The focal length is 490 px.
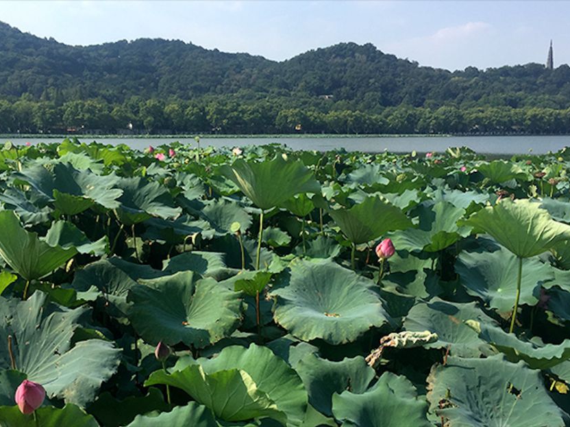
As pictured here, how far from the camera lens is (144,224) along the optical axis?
7.53 feet

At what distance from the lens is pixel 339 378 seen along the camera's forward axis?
128 cm

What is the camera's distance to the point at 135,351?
144 cm

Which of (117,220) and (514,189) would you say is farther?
(514,189)

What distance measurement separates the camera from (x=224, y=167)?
2.02 meters

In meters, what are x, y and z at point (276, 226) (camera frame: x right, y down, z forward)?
(-0.05, 0.08, 2.90)

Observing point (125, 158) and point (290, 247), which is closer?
point (290, 247)

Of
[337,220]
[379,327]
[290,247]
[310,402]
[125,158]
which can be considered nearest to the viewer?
[310,402]

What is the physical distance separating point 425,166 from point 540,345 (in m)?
3.79

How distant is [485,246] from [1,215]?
2.02 metres

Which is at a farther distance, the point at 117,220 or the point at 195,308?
the point at 117,220

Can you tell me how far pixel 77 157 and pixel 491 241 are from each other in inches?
99.2

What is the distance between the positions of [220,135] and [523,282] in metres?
50.4

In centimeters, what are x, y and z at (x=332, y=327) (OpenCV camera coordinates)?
(14, 33, 142)

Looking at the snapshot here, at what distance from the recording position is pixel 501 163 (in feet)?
14.3

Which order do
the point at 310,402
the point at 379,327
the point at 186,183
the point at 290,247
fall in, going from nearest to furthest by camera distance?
the point at 310,402 < the point at 379,327 < the point at 290,247 < the point at 186,183

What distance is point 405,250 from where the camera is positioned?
2292mm

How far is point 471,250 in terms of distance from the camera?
7.55ft

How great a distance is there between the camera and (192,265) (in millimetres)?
1948

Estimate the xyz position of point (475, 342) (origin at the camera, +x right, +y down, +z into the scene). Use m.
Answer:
(0.57, 0.39, 1.50)

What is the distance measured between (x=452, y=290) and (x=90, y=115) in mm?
52610

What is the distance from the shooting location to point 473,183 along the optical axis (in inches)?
185

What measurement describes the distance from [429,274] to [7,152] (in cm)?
407
